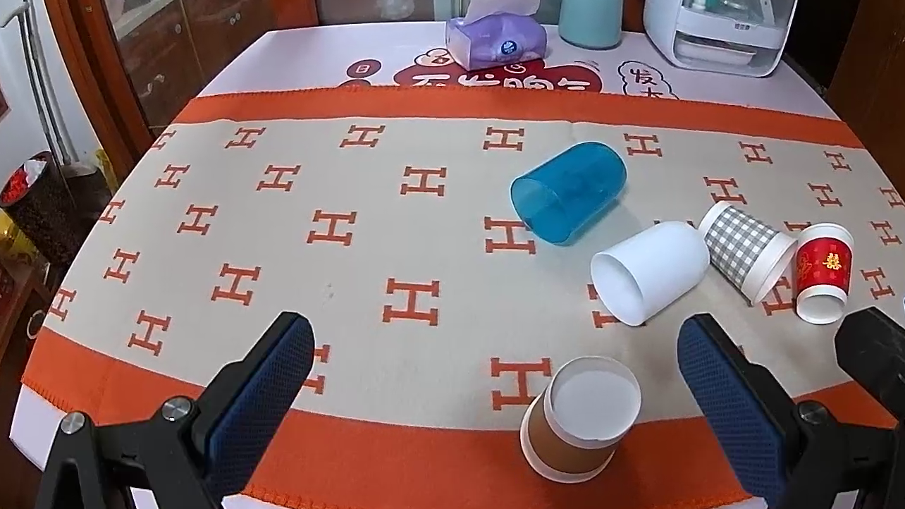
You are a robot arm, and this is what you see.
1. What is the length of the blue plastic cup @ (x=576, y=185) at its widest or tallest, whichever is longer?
11.2 cm.
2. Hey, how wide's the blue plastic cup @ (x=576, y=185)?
7.2 cm.
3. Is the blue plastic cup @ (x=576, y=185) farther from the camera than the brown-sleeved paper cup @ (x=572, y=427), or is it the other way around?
The blue plastic cup.
